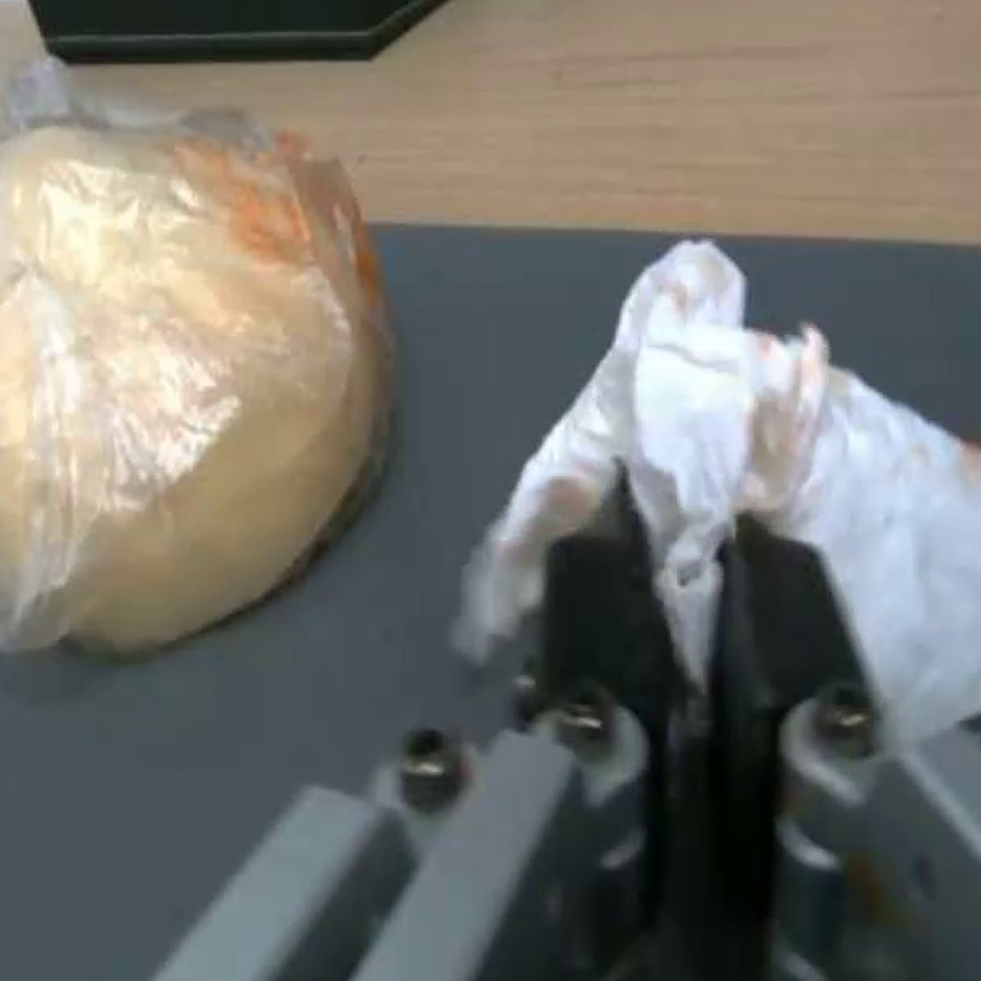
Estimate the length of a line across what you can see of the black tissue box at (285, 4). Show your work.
Real span ~ 20.7 cm
Edges: (31, 4), (438, 4)
Apparent span = 438 - 31 = 407 px
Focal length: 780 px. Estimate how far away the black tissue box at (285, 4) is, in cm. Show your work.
Distance from the camera = focal length * real span / apparent span = 780 * 20.7 / 407 = 39.7 cm
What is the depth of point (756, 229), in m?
0.217
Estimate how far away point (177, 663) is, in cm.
13.2
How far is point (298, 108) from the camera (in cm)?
32.5
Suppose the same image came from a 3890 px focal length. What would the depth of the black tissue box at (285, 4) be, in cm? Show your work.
Distance from the camera = focal length * real span / apparent span = 3890 * 20.7 / 407 = 197.8 cm
